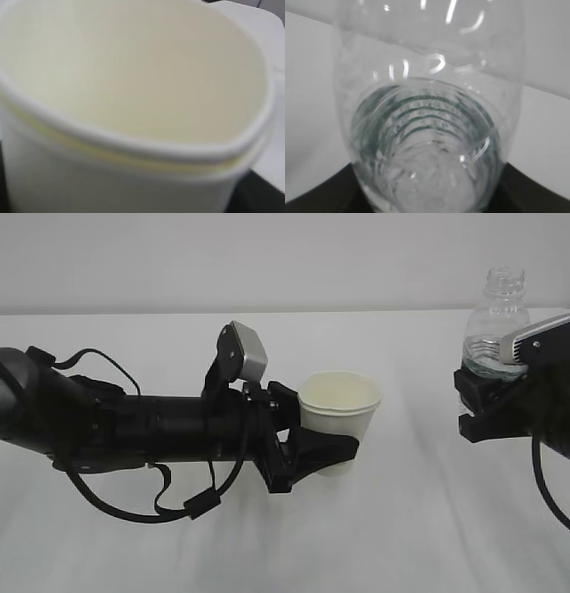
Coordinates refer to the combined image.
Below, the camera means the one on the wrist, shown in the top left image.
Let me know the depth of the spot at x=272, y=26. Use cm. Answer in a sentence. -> The spot at x=272, y=26 has a depth from the camera of 51.9 cm.
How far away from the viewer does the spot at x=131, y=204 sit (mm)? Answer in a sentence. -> Along the camera's viewing axis, the spot at x=131, y=204 is 73 mm out.
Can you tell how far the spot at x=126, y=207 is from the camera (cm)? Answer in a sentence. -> The camera sees the spot at x=126, y=207 at a depth of 7.3 cm.
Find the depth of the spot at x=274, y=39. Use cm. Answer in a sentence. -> From the viewpoint of this photo, the spot at x=274, y=39 is 48.9 cm away.
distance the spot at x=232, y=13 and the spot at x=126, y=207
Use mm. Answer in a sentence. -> The spot at x=126, y=207 lies at a distance from the spot at x=232, y=13 of about 493 mm.
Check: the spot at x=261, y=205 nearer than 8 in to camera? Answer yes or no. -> yes
